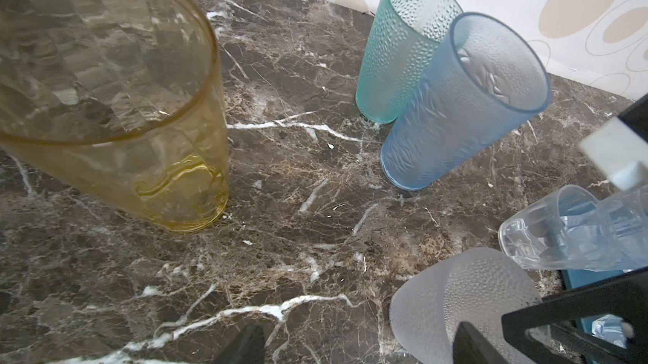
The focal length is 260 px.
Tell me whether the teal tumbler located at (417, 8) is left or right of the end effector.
right
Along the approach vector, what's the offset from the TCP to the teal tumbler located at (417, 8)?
238 mm
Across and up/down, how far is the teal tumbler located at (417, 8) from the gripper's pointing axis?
right 59 mm and up 124 mm
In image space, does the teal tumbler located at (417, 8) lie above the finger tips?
yes
